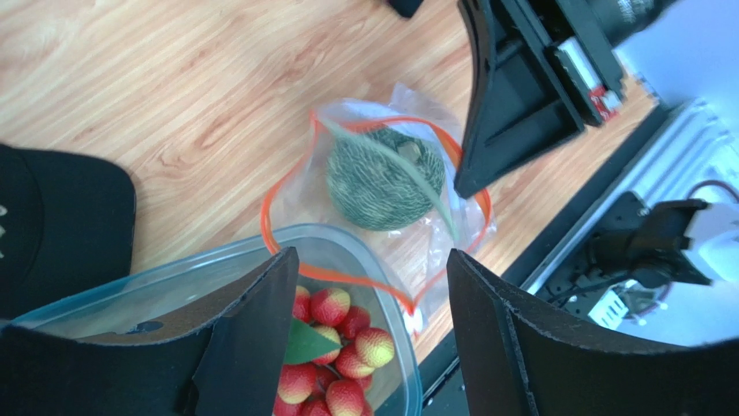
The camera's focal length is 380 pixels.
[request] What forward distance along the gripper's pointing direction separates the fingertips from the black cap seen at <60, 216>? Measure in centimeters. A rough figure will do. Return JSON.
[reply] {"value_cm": 14}
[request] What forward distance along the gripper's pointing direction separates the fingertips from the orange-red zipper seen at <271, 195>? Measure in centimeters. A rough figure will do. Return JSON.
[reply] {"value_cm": 21}
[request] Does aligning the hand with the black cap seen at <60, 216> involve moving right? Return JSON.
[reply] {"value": false}
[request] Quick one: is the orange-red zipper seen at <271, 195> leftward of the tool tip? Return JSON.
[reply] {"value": true}
